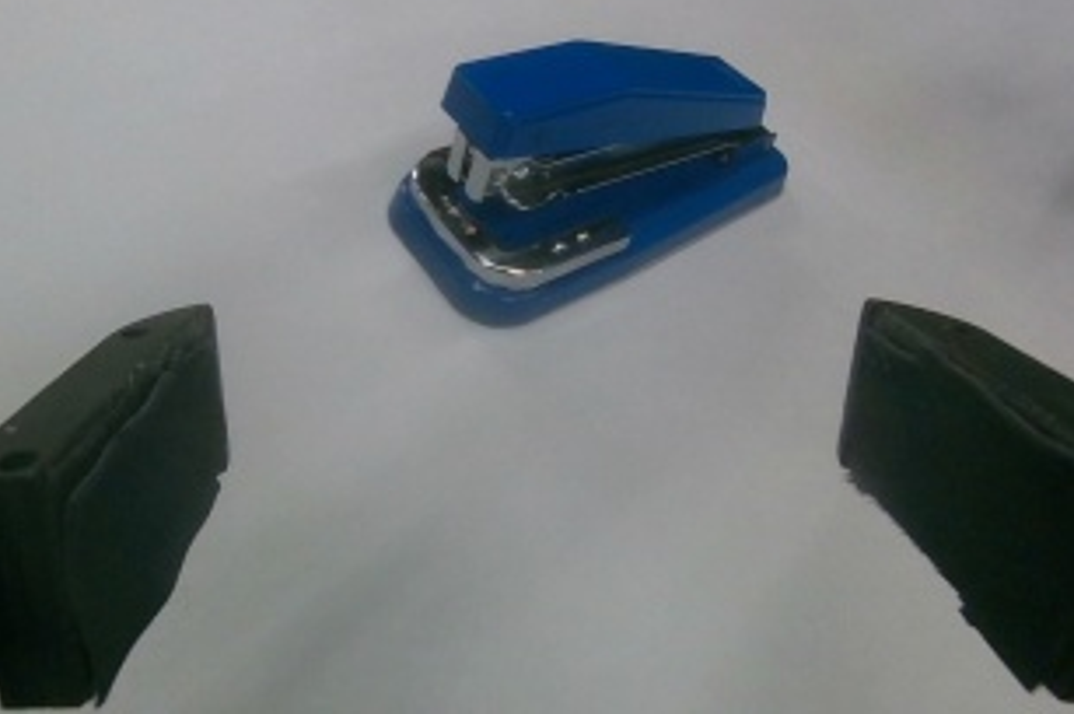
How long is the stapler @ (x=610, y=169) please?
Answer:
Roughly 11.4 cm
Distance of the stapler @ (x=610, y=169) from the lens?
Answer:
Roughly 21.7 cm
